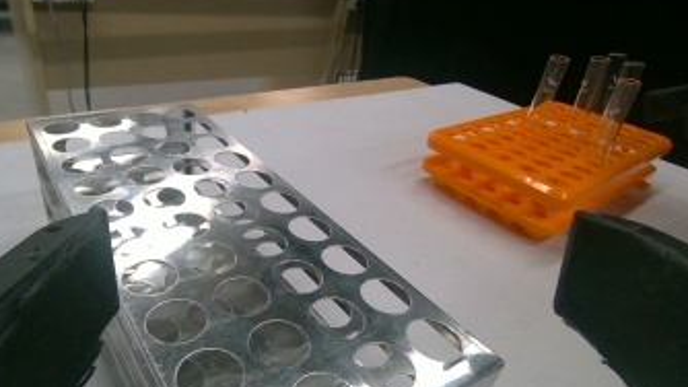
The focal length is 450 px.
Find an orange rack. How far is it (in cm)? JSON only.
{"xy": [520, 163], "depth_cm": 34.9}
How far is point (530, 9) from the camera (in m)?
1.156
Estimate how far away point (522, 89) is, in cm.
121.6
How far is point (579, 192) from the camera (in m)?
0.320
